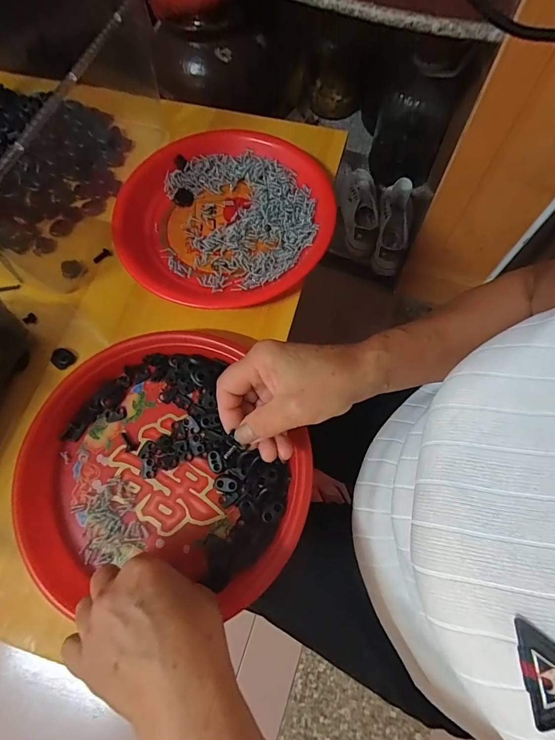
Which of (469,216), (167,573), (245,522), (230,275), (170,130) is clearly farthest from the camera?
(469,216)

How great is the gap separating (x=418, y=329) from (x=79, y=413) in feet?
1.003

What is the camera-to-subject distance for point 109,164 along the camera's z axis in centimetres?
45.1

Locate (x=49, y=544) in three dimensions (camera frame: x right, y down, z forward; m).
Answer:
(-0.183, 0.140, 0.302)

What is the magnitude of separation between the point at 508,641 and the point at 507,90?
584mm

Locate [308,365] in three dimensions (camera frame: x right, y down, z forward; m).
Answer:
(0.021, -0.003, 0.251)

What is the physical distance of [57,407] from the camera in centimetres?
33.1

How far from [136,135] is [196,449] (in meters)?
0.407

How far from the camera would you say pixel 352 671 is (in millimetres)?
395

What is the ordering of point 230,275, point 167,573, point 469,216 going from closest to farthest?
1. point 167,573
2. point 230,275
3. point 469,216

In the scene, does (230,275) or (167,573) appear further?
(230,275)

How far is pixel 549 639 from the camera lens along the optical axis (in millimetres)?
154

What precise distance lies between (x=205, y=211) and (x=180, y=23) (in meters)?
0.707

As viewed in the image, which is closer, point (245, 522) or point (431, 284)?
point (245, 522)

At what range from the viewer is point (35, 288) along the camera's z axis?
0.400 meters

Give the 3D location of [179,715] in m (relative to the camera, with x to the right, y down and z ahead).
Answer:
(-0.048, 0.169, 0.185)

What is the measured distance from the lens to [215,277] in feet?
1.289

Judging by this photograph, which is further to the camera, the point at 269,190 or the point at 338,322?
the point at 338,322

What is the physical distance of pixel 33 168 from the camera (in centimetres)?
43.9

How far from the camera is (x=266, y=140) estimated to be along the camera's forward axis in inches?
17.21

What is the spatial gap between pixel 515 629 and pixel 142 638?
186 mm

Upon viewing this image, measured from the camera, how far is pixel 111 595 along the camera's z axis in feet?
0.730

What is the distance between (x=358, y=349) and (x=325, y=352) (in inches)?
1.00
